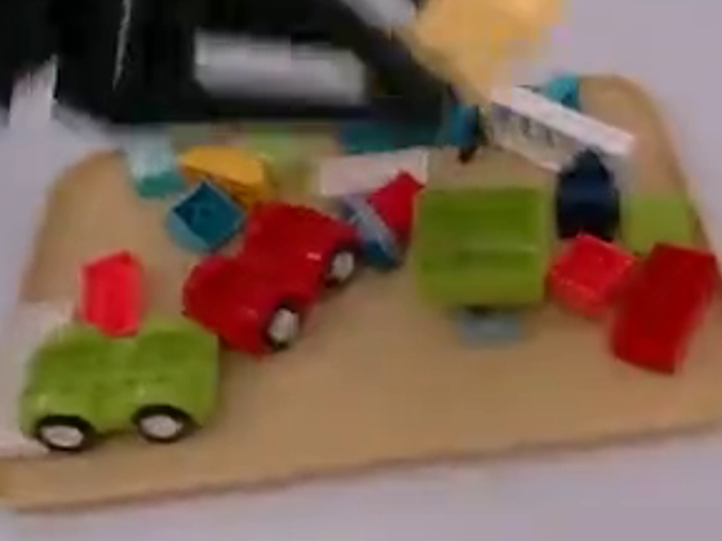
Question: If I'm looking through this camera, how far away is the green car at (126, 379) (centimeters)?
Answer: 48.4

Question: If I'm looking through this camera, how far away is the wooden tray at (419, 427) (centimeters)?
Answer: 46.3

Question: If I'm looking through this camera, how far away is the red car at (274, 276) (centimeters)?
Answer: 51.0

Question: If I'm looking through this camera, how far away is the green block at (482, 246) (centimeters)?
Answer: 48.9

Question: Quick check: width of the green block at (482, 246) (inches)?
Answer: 2.8

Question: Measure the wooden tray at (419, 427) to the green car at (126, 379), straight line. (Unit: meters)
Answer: 0.146

